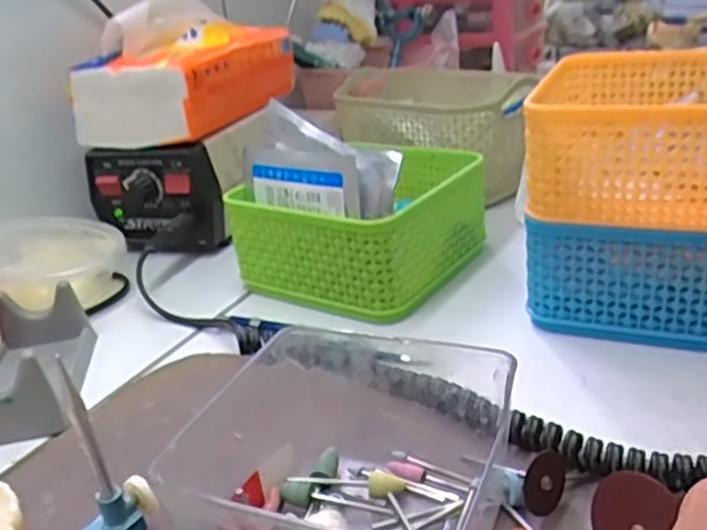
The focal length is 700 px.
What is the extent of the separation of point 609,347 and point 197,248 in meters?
0.302

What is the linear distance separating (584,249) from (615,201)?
3.0 cm

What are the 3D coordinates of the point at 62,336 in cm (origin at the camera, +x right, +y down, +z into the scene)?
(-17.2, 4.2, 41.7)

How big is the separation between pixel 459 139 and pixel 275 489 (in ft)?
1.065

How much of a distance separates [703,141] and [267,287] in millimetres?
261

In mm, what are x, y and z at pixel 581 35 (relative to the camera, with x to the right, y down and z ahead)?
(365, -368, 1123)

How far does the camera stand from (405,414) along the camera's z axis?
314 mm

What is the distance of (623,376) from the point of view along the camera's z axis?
338 mm

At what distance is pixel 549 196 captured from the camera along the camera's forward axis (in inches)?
13.44

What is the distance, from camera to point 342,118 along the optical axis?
1.989ft

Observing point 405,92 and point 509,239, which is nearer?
point 509,239

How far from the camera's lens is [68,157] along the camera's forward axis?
596 millimetres

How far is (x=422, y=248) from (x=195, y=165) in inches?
7.33

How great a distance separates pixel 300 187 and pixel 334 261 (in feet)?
0.155

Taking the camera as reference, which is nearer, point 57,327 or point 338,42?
point 57,327

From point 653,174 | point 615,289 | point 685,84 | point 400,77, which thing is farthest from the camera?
point 400,77

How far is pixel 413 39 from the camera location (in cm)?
74.8

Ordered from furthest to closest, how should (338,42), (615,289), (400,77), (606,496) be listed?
(338,42) → (400,77) → (615,289) → (606,496)

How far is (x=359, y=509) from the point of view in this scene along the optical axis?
0.870 ft

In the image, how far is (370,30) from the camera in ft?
2.483

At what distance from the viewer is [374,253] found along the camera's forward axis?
0.385 metres

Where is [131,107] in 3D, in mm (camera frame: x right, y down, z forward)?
(-155, -110, 493)

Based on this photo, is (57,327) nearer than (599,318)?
No
